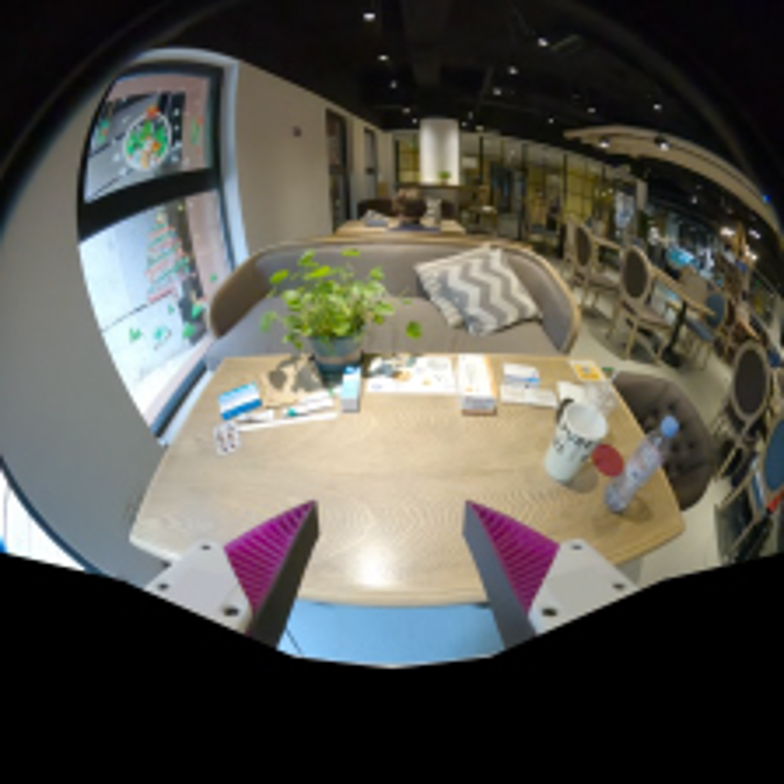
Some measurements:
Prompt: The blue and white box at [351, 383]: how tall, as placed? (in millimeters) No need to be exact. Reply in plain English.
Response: As it sits, the blue and white box at [351, 383] is 42mm tall.

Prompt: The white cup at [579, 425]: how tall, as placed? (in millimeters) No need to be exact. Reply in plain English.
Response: The white cup at [579, 425] rises 127mm from the table.

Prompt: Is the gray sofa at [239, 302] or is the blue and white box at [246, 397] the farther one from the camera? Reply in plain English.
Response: Out of the gray sofa at [239, 302] and the blue and white box at [246, 397], the one further from the camera is the gray sofa.

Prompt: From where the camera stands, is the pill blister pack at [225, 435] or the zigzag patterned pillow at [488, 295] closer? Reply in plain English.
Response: Of the pill blister pack at [225, 435] and the zigzag patterned pillow at [488, 295], the lower depth value goes to the pill blister pack.

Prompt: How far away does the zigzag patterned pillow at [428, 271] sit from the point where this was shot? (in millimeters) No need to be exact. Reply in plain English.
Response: The depth of the zigzag patterned pillow at [428, 271] is 1479mm.

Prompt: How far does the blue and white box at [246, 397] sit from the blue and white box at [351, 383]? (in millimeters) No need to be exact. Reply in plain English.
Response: The direct distance between the blue and white box at [351, 383] and the blue and white box at [246, 397] works out to 255mm.

